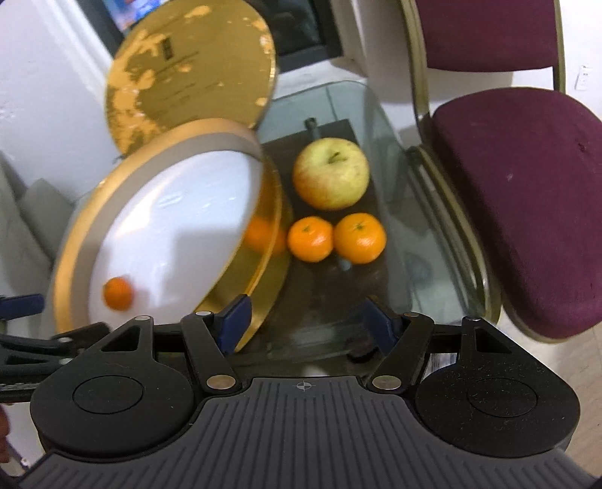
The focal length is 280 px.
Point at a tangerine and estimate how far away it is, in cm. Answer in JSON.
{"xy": [360, 238], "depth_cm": 24.6}
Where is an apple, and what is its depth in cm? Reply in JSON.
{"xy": [331, 172], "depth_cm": 26.4}
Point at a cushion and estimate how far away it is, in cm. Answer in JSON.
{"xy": [521, 153], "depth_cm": 27.7}
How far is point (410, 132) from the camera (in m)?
0.57
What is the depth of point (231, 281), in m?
0.21
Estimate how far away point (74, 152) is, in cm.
48.9
